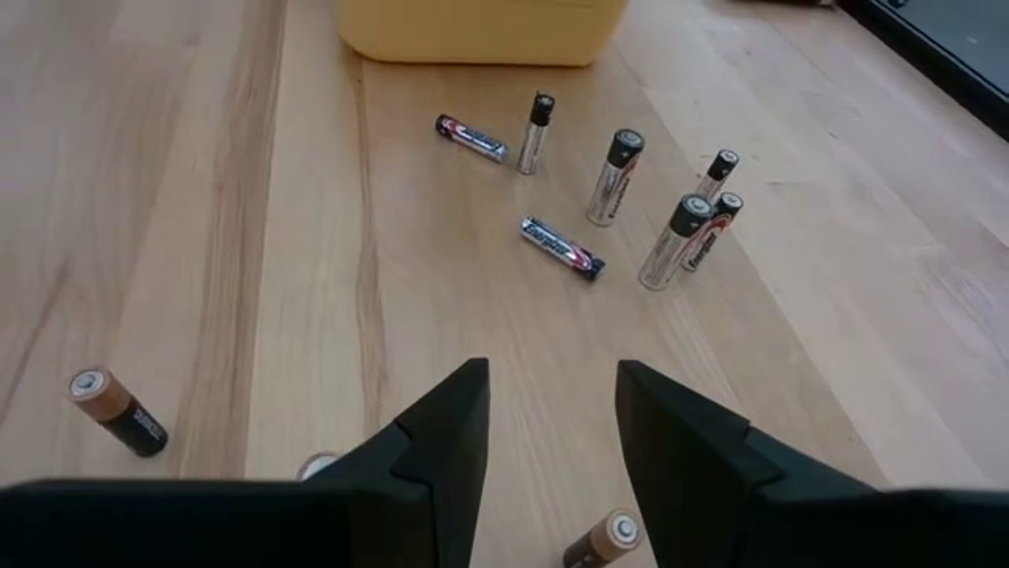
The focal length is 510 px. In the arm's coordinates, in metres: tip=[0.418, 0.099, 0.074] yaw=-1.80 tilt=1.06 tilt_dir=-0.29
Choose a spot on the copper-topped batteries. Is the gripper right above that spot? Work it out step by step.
Copper-topped batteries: at (119, 412)
Going straight down, the gripper lands at: (515, 495)
Gap right in the image ≈ -0.112 m
Gap up in the image ≈ 0.006 m
Image right, in the arm's axes = (cos(yaw), sin(yaw)) = (cos(-1.80), sin(-1.80)) = (-0.227, -0.974)
Image up, in the arm's axes = (-sin(yaw), cos(yaw)) = (0.974, -0.227)
Move = gap right * image right + gap up * image up = -0.112 * (-0.227, -0.974) + 0.006 * (0.974, -0.227) = (0.031, 0.108) m
Goal = tip + move = (0.418, 0.099) + (0.031, 0.108) = (0.449, 0.207) m
Distance to move = sqrt(0.031^2 + 0.108^2) = 0.112 m
Lined up (within 0.02 m)? 0.112 >= 0.02, so no
